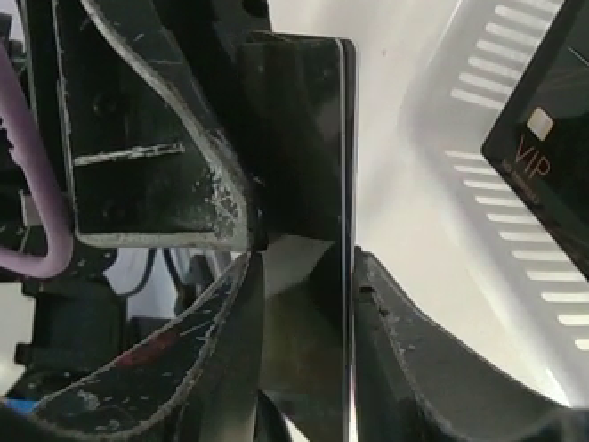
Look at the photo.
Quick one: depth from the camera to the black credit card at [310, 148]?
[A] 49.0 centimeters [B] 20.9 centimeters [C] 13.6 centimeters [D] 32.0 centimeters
[C]
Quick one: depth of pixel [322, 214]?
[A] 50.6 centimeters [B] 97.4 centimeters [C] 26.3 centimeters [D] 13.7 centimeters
[D]
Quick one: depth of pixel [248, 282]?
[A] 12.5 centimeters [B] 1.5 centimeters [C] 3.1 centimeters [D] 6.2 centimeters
[A]
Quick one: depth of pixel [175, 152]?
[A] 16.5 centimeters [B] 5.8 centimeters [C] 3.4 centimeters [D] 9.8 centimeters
[A]
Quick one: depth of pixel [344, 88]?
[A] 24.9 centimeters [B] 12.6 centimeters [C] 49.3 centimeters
[B]
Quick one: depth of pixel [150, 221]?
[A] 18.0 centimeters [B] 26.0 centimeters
[A]
